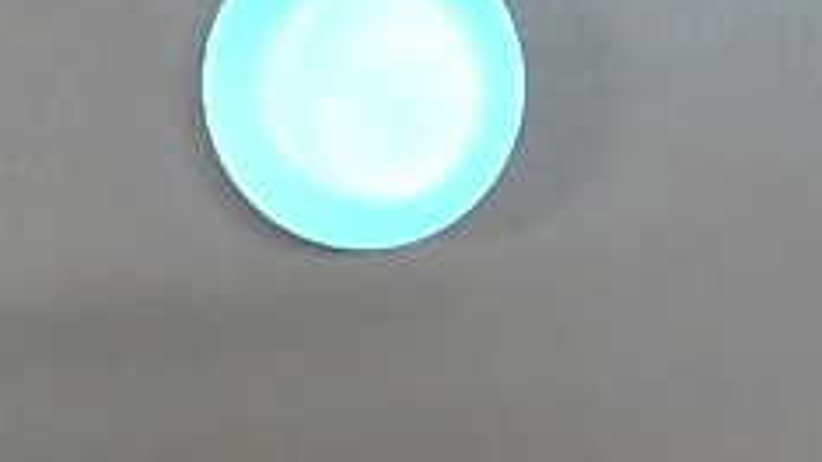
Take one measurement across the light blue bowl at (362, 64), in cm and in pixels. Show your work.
True span ≈ 12.1 cm
Opposite edges: (204, 84), (522, 84)
Apparent span = 522 - 204 = 318 px
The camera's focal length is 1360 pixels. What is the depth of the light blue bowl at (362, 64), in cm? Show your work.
Distance = focal length · true span / apparent span = 1360 · 12.1 / 318 = 51.7 cm
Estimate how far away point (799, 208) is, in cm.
53.8
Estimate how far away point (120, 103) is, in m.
0.551
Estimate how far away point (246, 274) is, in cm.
56.3
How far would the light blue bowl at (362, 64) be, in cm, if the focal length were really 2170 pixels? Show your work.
Distance = focal length · true span / apparent span = 2170 · 12.1 / 318 = 82.6 cm
